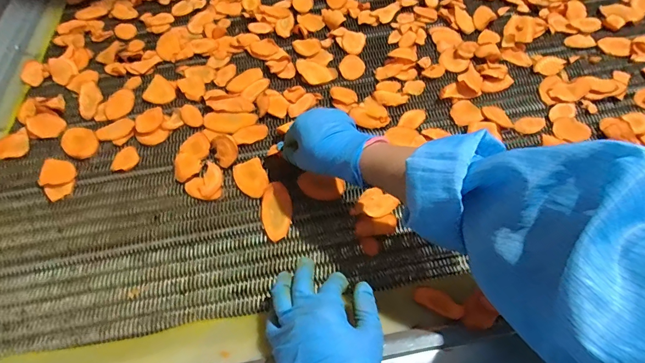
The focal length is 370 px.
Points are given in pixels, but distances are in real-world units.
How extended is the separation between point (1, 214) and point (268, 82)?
1.355 feet

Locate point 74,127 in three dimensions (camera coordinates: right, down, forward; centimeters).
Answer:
(-37.6, -8.1, 56.3)

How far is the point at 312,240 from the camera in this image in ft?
1.499

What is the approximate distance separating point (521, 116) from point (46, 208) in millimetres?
683

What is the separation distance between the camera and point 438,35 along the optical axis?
666 millimetres

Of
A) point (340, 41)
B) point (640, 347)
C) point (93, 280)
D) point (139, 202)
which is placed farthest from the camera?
point (340, 41)

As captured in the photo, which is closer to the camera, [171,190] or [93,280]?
[93,280]

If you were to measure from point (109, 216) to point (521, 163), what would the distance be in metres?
0.480

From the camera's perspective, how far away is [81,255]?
0.459 m

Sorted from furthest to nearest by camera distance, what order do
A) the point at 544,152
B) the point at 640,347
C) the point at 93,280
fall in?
the point at 93,280 > the point at 544,152 > the point at 640,347

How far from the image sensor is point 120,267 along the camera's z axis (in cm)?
45.1

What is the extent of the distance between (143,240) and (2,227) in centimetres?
18.7

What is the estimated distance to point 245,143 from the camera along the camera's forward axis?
540mm

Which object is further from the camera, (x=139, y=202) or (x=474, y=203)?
(x=139, y=202)

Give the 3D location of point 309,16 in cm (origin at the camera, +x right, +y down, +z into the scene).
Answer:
(-2.5, -31.6, 71.3)

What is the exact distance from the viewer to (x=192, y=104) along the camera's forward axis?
588 mm

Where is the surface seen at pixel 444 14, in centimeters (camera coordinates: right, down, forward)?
(23.0, -31.5, 70.1)

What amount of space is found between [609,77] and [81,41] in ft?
3.015

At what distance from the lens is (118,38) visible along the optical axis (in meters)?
0.699

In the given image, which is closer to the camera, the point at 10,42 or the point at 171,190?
the point at 171,190

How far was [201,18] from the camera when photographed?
724 millimetres

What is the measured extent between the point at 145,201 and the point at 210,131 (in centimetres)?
13.5

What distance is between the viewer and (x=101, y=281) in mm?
443
